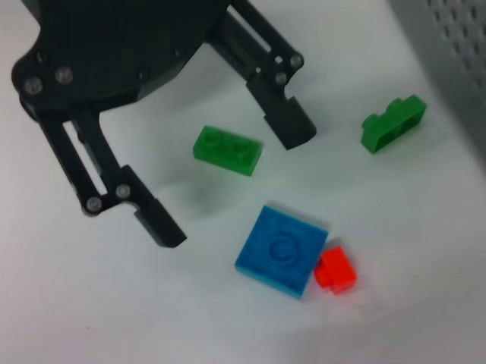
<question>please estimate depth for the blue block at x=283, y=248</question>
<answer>200 mm.</answer>
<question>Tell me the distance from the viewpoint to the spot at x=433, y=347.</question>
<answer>190 mm.</answer>
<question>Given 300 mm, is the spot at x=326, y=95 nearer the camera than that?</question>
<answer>Yes.</answer>
